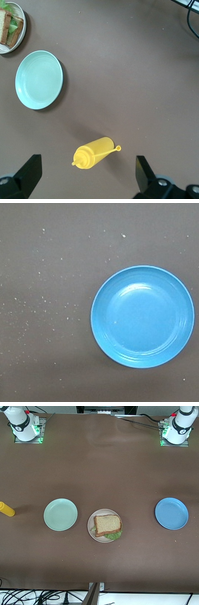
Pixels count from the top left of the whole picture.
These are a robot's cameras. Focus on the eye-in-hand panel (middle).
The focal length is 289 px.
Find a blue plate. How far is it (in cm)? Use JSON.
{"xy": [142, 317], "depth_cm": 56.6}
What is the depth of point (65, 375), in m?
0.596
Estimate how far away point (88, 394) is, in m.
0.601
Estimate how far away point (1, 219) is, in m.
0.550
